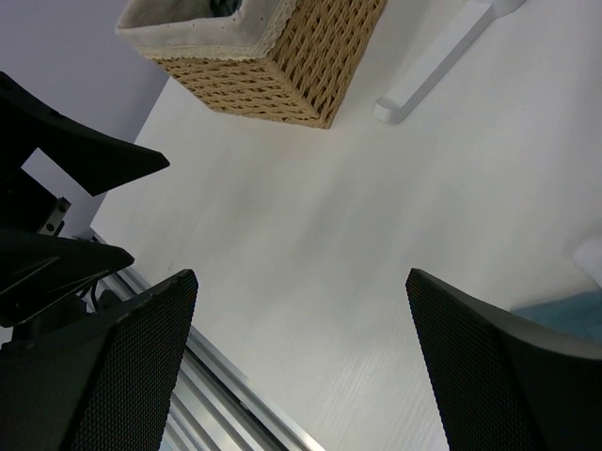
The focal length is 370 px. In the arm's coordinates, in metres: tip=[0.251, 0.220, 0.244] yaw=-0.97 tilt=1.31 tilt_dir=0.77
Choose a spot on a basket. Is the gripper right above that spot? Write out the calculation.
Basket: pixel (297, 85)
Going straight down, the gripper lands at: (438, 334)
Offset right in the image: about -0.093 m
Offset up in the image: about 0.264 m
Image right, in the arm's axes = (cos(yaw), sin(yaw)) = (cos(-0.97), sin(-0.97)) = (0.565, -0.825)
Image up, in the arm's axes = (-sin(yaw), cos(yaw)) = (0.825, 0.565)
Move = offset right * image right + offset up * image up = -0.093 * (0.565, -0.825) + 0.264 * (0.825, 0.565) = (0.165, 0.226) m
New position = tip + move = (0.251, 0.220) + (0.165, 0.226) = (0.416, 0.446) m
Distance to move = sqrt(0.165^2 + 0.226^2) = 0.280 m
Lined up (within 0.02 m)? 0.280 >= 0.02, so no
